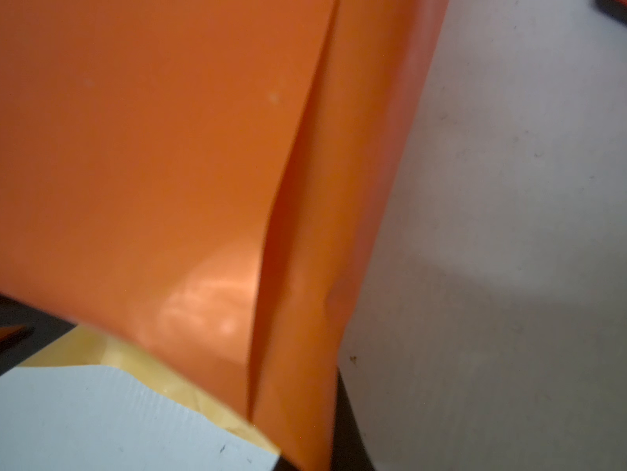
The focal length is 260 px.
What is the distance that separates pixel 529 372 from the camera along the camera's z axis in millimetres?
93

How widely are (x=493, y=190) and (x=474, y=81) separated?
0.147 ft

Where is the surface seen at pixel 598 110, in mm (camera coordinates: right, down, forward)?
(108, -44, 94)

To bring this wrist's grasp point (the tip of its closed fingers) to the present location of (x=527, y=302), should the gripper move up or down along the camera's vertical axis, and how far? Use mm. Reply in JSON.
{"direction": "up", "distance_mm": 25}

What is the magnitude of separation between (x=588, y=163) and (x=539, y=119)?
0.075ft

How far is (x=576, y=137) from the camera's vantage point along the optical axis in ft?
0.312

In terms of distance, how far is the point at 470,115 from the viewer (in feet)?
0.350

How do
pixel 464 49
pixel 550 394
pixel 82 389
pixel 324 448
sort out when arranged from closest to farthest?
pixel 324 448, pixel 550 394, pixel 464 49, pixel 82 389

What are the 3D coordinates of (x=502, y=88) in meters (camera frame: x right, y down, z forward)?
(0.079, -0.057, 0.104)

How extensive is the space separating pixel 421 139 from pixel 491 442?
112 mm

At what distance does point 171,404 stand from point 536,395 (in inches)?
6.07

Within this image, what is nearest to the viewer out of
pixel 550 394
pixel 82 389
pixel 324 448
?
pixel 324 448

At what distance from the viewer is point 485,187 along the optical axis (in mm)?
102

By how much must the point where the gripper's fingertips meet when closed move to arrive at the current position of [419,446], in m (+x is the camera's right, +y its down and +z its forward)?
(0.038, 0.027, 0.005)

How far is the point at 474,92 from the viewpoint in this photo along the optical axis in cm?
10.7

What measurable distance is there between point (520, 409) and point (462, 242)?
0.058 metres

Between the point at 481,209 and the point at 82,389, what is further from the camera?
the point at 82,389

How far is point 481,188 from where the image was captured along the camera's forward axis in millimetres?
103

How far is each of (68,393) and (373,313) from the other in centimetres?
16.9

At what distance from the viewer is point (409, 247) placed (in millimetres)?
108

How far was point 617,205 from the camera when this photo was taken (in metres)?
0.090

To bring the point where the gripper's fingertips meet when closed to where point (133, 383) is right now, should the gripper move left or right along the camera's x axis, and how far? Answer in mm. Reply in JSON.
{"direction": "left", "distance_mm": 94}

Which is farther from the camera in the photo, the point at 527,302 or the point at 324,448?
the point at 527,302

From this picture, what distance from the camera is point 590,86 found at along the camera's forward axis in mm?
96

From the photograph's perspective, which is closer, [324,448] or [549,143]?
[324,448]

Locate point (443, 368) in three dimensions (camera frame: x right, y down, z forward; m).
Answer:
(0.050, 0.048, 0.101)

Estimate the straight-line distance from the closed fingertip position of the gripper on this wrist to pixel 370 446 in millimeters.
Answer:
37
